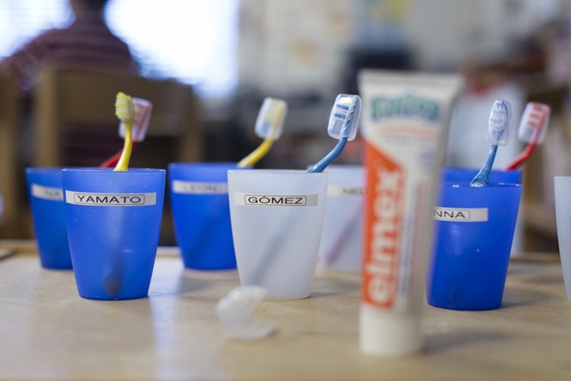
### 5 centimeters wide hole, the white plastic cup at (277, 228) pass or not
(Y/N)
N.

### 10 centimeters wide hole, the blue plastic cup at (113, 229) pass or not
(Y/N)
Y.

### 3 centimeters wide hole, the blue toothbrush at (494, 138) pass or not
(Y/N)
Y.

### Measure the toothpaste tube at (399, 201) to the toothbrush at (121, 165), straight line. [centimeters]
About 27.7 centimeters.

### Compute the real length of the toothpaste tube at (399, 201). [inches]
About 6.5 inches.

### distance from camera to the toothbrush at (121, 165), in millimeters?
About 907 millimeters.

